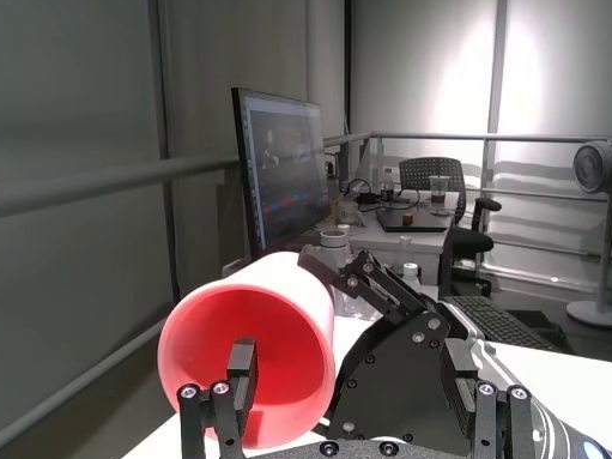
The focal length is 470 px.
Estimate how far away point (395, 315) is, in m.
0.23
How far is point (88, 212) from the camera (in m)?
1.03
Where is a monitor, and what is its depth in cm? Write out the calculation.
Location: (279, 140)
Edges: (275, 96), (291, 239)
Span in pixels = √((291 - 275)² + (239 - 96)²) = 144 px
True span ≈ 35.8 cm
Depth = focal length · true span / span in pixels = 470 · 35.8 / 144 = 116.8 cm
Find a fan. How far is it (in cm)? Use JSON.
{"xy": [605, 164], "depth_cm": 221.7}
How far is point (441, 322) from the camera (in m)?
0.23
